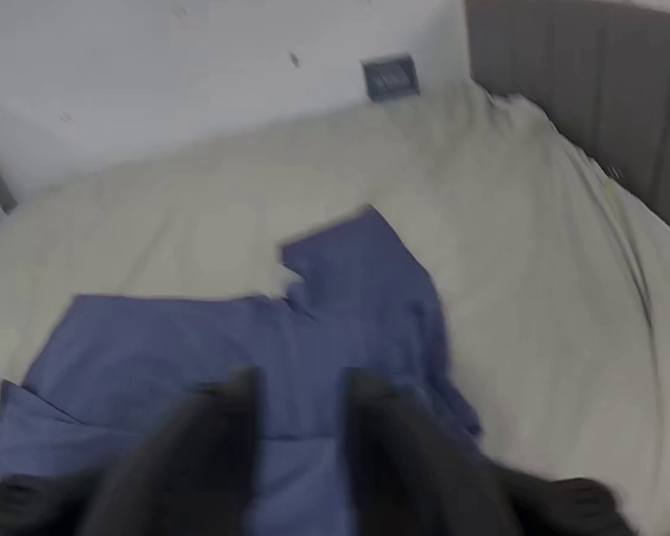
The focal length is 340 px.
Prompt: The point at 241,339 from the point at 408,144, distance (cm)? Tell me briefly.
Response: Somewhere around 51.6 centimeters.

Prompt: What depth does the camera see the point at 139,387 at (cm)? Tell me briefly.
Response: The point at 139,387 sits about 36.8 centimeters away.

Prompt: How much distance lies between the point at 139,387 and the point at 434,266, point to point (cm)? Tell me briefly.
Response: Somewhere around 40.4 centimeters.

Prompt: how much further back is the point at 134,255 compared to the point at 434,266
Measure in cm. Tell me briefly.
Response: 15.2 centimeters, approximately.

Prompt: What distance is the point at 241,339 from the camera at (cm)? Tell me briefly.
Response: That's 40.1 centimeters.

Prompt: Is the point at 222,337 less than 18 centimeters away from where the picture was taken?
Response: no

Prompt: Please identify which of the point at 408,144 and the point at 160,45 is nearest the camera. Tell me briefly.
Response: The point at 408,144.

